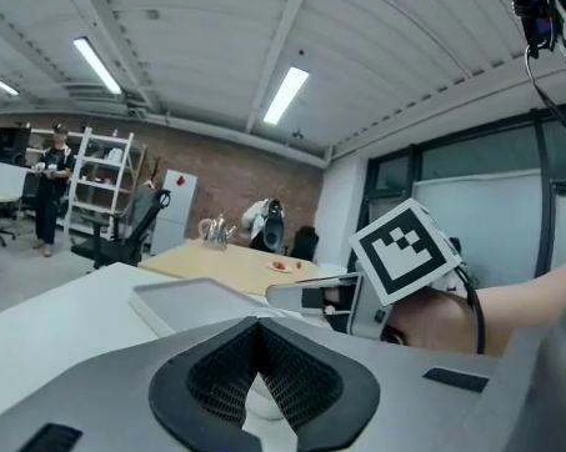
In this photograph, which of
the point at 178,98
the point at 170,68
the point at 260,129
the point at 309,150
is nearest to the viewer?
the point at 170,68

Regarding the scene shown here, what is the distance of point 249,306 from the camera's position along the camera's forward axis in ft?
1.508

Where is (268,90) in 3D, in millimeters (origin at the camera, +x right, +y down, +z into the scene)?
(-161, -1953, 2374)

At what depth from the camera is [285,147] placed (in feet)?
11.604

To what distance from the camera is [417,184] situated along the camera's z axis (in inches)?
92.28

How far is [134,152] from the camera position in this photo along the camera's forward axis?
287.5 centimetres

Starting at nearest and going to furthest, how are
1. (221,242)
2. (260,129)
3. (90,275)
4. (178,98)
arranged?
(90,275), (221,242), (178,98), (260,129)

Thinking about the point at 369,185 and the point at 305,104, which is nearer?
the point at 305,104

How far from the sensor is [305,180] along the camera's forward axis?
13.349ft

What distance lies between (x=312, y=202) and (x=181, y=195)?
268.4 centimetres

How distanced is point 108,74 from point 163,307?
3.103 metres

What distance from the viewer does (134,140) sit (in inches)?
108.07

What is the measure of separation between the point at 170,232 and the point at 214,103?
237.1 centimetres

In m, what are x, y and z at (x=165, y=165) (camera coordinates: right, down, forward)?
(-2.244, -1.197, 3.122)

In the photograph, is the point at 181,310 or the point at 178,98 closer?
the point at 181,310

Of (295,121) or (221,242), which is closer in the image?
(221,242)

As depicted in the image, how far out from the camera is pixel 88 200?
8.386 ft

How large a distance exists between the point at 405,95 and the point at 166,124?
3.884m

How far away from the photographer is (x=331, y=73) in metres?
1.868

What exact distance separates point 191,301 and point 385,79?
269.0 cm

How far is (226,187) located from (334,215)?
2.139 metres

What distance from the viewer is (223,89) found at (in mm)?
2413

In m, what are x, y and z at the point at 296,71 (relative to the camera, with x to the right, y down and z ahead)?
(0.183, -1.518, 1.574)
